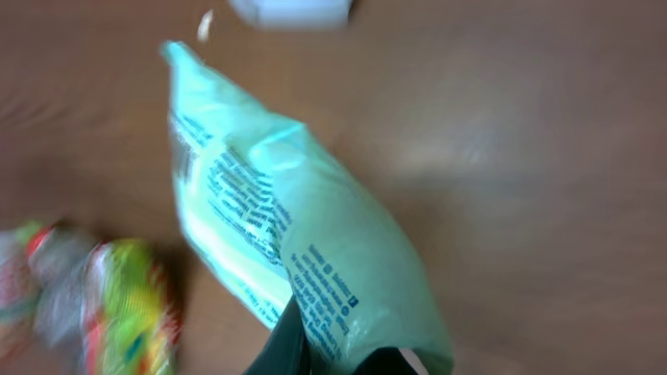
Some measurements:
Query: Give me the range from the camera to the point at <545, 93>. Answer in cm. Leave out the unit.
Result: 20
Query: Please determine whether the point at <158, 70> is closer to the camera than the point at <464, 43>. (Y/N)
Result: N
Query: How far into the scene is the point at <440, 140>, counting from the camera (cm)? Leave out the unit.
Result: 22
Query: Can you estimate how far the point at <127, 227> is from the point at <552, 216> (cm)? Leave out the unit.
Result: 33
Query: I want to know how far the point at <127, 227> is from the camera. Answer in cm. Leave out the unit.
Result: 30
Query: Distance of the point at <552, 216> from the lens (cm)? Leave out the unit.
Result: 20
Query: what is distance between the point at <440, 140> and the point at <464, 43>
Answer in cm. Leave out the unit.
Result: 6
